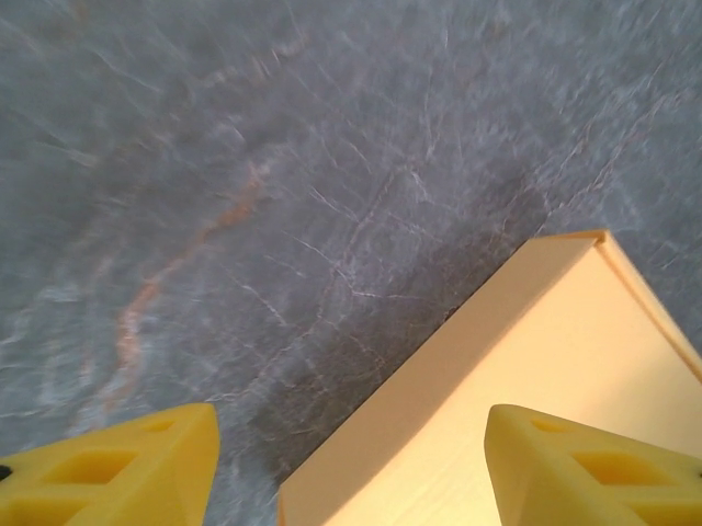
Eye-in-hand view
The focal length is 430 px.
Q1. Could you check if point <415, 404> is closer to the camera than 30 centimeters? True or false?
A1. True

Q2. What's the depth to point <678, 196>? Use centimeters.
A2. 21.0 centimeters

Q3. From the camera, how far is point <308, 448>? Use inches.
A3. 6.7 inches

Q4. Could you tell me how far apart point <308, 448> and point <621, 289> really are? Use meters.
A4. 0.132 meters

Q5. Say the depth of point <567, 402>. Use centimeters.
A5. 14.8 centimeters

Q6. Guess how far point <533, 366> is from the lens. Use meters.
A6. 0.146 meters

